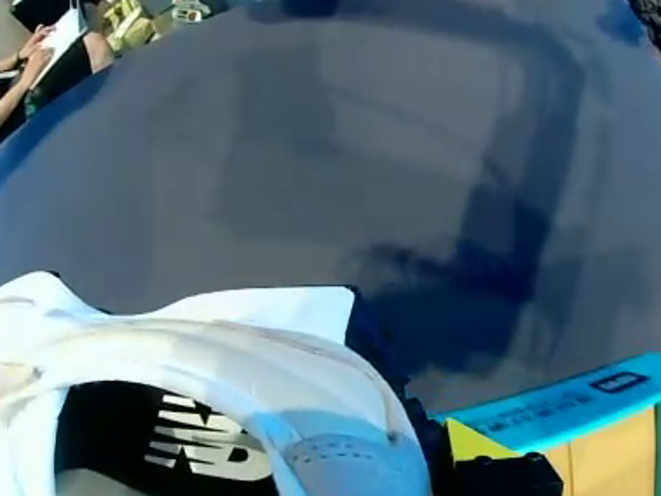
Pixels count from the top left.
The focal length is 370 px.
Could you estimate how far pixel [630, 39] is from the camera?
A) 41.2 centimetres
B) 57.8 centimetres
A
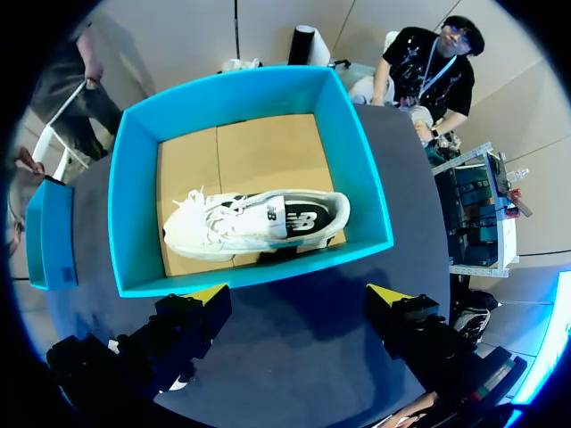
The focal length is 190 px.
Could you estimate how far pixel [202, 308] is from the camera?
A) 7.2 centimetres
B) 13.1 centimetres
A
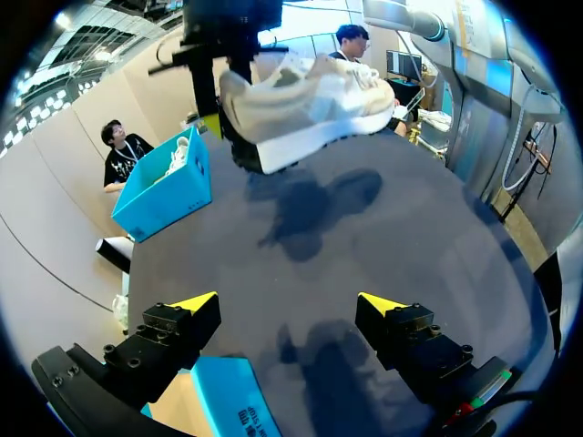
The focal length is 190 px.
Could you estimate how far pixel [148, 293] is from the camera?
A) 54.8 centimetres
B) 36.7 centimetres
B
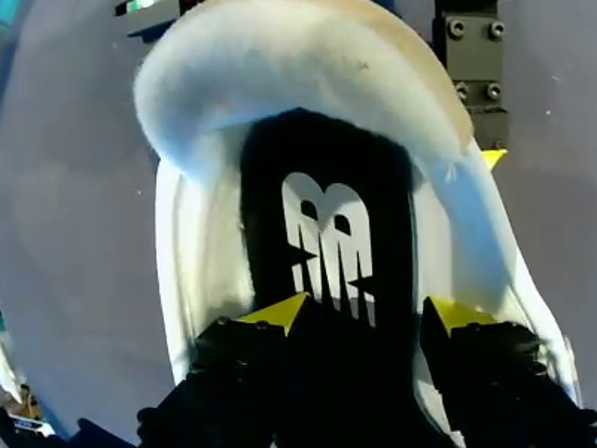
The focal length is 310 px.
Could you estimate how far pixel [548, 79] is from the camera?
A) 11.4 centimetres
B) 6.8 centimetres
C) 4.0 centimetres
A
